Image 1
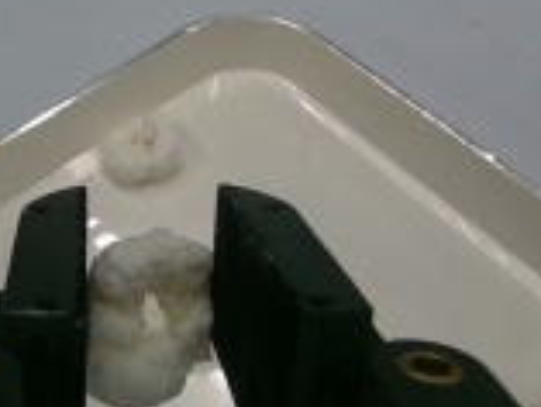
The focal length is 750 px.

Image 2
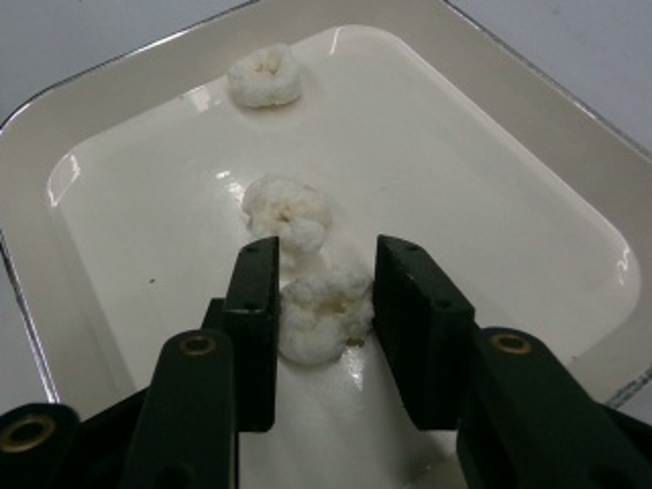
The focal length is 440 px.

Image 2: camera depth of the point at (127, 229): 0.123 metres
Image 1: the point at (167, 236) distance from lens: 0.106 metres
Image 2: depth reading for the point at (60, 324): 0.102 metres
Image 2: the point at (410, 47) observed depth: 0.160 metres
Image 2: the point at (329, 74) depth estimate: 0.154 metres
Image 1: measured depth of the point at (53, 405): 0.073 metres
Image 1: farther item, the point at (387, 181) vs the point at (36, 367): the point at (387, 181)
